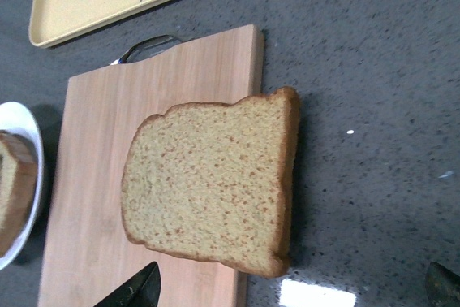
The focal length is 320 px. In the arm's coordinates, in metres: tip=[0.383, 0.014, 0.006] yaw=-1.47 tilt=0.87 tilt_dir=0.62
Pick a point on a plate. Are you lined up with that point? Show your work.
Plate: at (17, 119)
Going straight down, the gripper lands at: (362, 269)
Error right in the picture ≈ -0.371 m
Error up in the picture ≈ 0.162 m
Picture right, in the arm's axes = (cos(yaw), sin(yaw)) = (cos(-1.47), sin(-1.47)) = (0.101, -0.995)
Picture up, in the arm's axes = (-sin(yaw), cos(yaw)) = (0.995, 0.101)
Move = error right × picture right + error up × picture up = -0.371 × (0.101, -0.995) + 0.162 × (0.995, 0.101) = (0.124, 0.386) m
Target = tip + move = (0.383, 0.014) + (0.124, 0.386) = (0.507, 0.400) m
Length of the move = √(0.124² + 0.386²) = 0.405 m
Lined up (within 0.02 m)? 0.405 ≥ 0.02, so no
